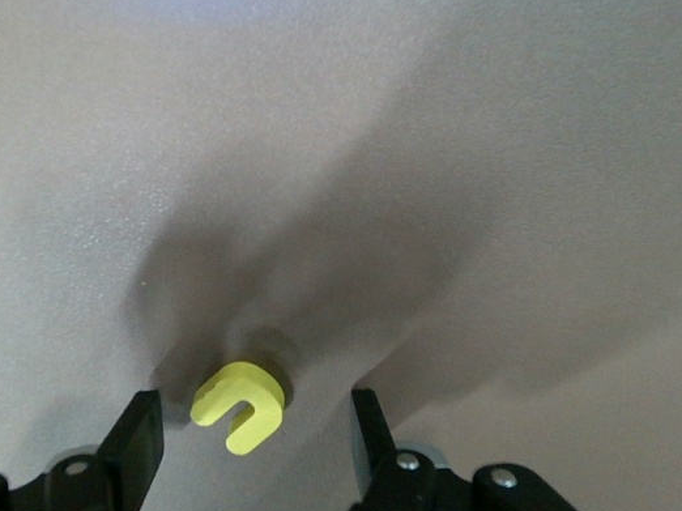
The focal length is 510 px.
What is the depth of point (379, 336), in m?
0.147
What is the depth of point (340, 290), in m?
0.144
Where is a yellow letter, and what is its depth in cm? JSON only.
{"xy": [238, 404], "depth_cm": 15.7}
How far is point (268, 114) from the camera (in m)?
0.130
